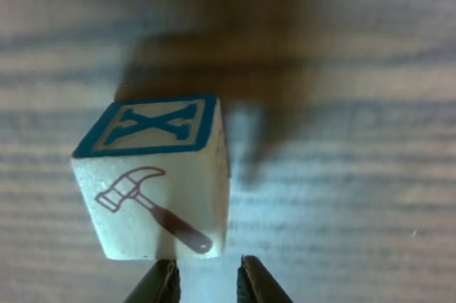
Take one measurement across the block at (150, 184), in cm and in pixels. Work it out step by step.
Actual size ≈ 3.9 cm
Opposite edges: (144, 101), (157, 258)
Size in pixels = √((157 - 144)² + (258 - 101)²) = 158 px
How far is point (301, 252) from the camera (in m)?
0.12
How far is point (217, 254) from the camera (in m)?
0.09
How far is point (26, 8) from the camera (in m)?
0.09
